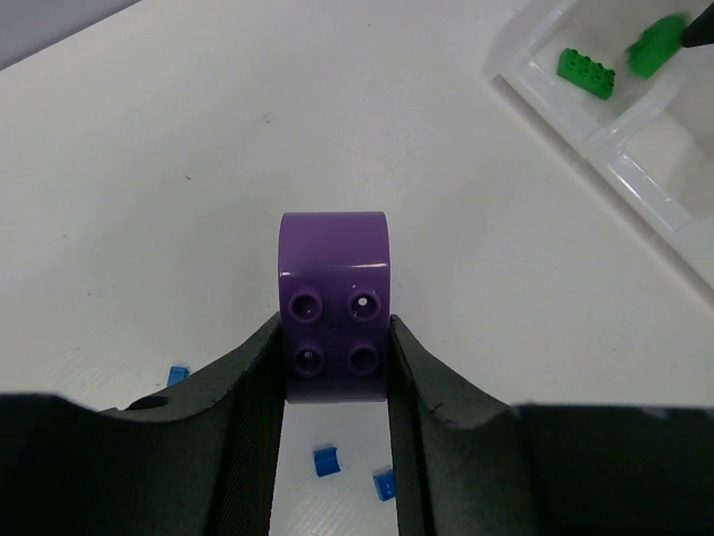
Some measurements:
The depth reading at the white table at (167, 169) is 32.7 cm.
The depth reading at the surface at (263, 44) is 37.7 cm.
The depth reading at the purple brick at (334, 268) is 12.1 cm.
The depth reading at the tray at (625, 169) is 39.9 cm.
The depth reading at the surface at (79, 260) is 29.5 cm.
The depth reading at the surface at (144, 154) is 32.5 cm.
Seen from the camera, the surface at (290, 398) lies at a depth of 13.2 cm.
